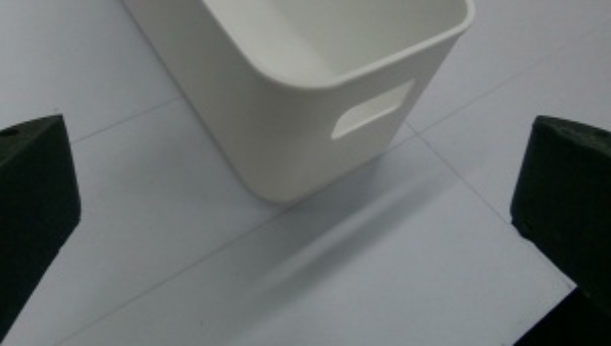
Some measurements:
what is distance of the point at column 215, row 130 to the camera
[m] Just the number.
0.22

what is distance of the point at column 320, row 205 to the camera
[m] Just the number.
0.23

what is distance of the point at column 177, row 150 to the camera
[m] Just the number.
0.23

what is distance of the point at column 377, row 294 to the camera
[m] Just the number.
0.21

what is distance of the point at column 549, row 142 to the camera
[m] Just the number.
0.08

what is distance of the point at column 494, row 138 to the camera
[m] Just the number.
0.27

